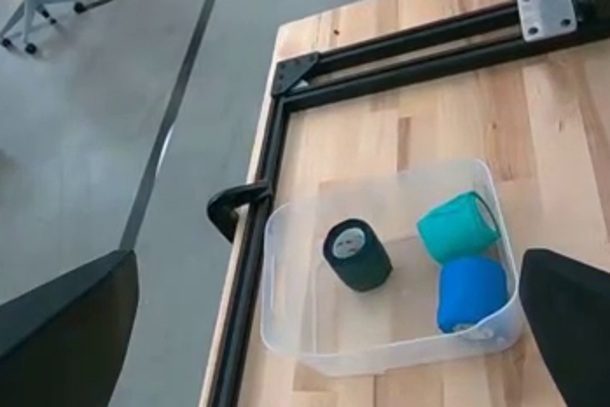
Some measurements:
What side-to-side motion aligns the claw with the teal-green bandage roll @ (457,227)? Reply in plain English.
To be in line with the teal-green bandage roll @ (457,227), the fingertips should slide 0.13 m right.

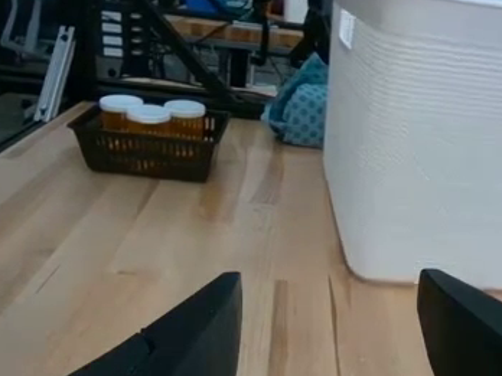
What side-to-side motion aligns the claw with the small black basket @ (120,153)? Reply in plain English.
To be in line with the small black basket, the fingertips should slide 0.19 m left.

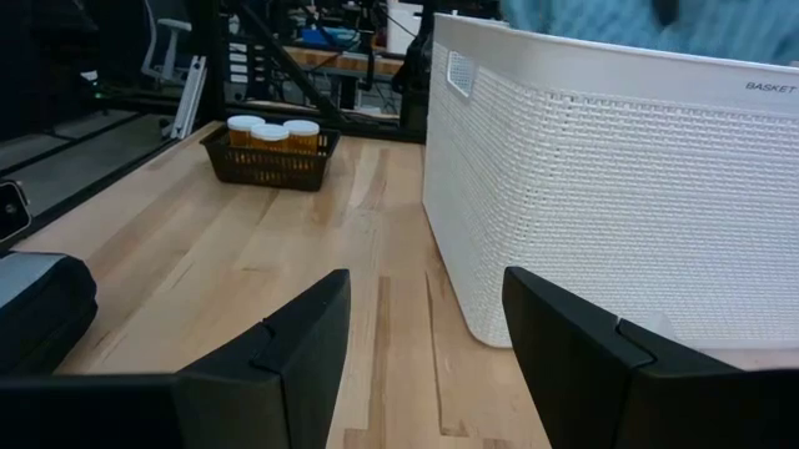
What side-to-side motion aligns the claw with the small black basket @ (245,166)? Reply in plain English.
To be in line with the small black basket @ (245,166), the fingertips should slide 0.19 m left.

